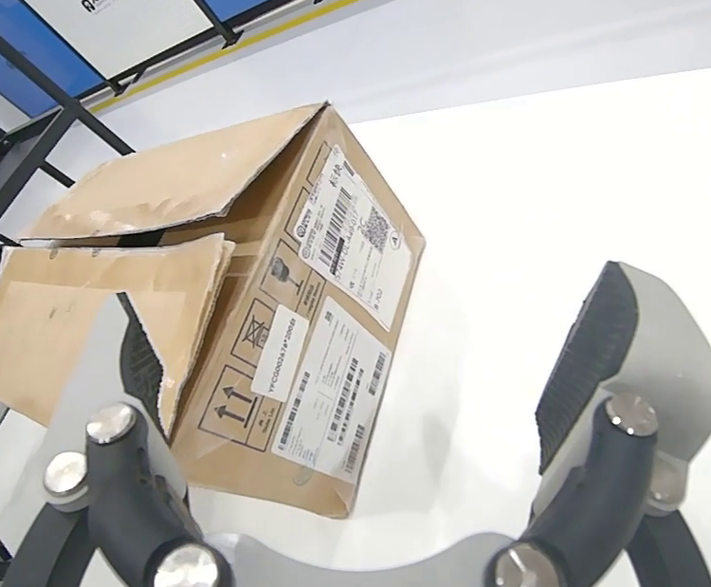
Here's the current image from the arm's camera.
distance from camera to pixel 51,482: 8.3 cm.
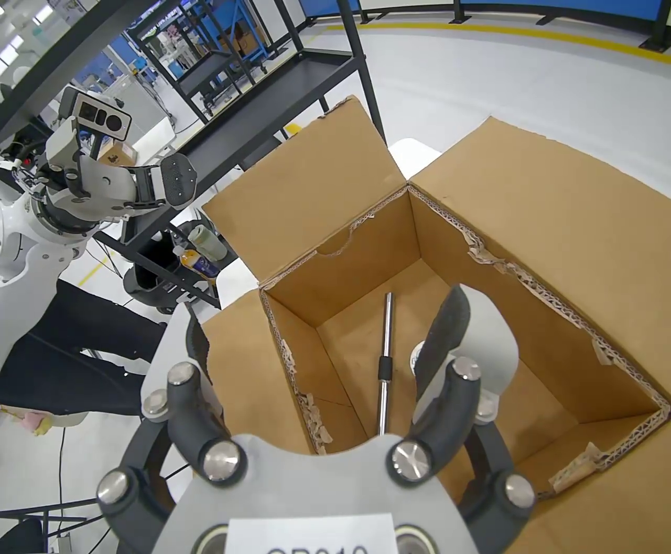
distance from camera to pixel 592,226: 19.4 cm.
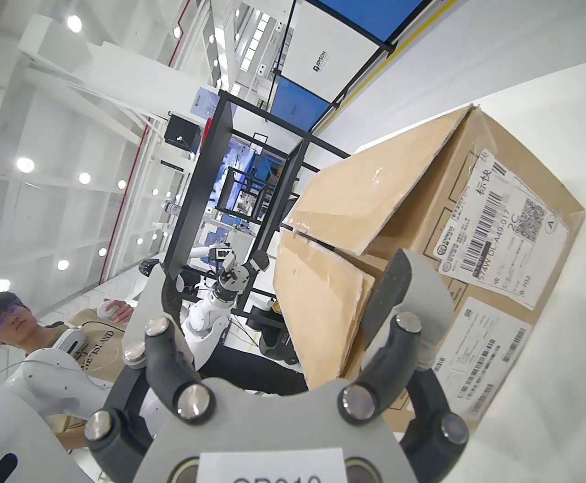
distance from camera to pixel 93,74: 315.1 cm.
